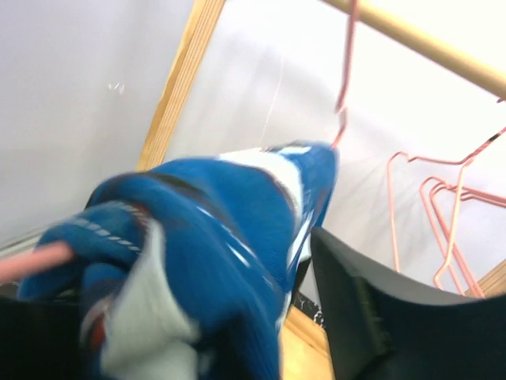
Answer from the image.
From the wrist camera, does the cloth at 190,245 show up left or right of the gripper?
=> That's left.
